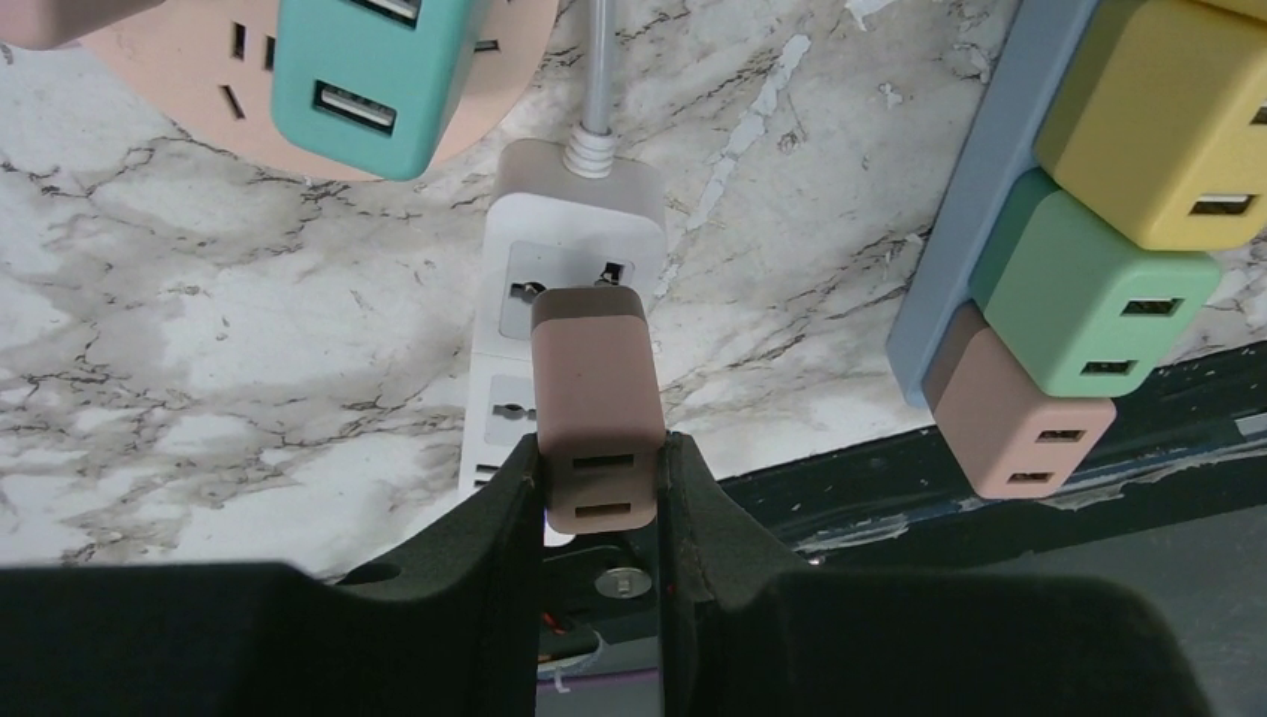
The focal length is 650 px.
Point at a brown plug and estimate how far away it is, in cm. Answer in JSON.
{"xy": [596, 395], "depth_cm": 13.2}
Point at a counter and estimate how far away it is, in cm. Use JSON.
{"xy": [226, 344], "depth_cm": 22.9}
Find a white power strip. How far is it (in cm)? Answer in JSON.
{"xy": [575, 248], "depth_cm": 17.4}
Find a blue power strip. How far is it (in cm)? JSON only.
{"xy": [962, 209], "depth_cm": 19.0}
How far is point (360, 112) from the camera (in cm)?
10.5
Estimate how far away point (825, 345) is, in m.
0.243
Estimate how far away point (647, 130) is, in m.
0.184
